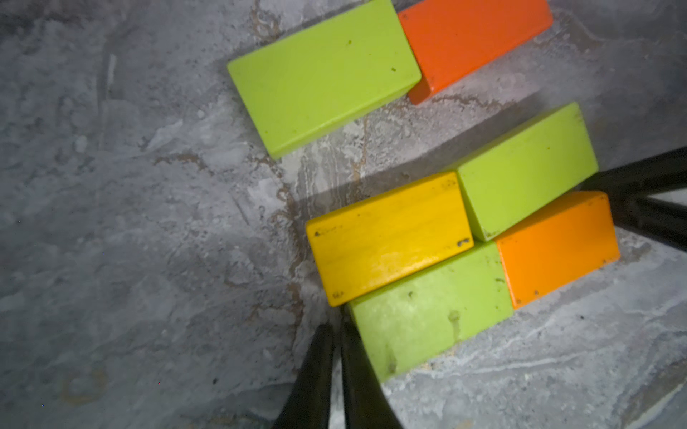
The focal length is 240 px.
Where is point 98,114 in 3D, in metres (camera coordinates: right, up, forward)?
(-0.076, 0.026, 0.076)

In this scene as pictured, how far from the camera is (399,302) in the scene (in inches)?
3.12

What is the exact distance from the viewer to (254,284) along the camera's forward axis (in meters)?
0.085

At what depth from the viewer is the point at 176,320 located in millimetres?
82

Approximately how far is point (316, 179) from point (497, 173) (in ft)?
0.210

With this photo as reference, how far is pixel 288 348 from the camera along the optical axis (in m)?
0.088

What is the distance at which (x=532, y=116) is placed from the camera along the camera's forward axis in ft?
0.327

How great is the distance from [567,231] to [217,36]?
5.58 inches

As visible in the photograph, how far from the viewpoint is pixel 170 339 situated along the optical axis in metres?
0.082

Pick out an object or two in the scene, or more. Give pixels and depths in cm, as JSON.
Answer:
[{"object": "green brick", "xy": [432, 307], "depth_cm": 8.1}, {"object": "yellow brick", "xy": [388, 237], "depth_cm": 7.9}, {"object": "marble table", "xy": [131, 222], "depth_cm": 7.9}]

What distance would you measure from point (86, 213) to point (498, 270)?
0.138 metres

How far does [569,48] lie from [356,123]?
0.097m

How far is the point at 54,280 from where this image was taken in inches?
2.99

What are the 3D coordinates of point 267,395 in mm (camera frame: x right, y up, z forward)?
(-26, -66, 87)

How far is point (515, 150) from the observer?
0.282ft
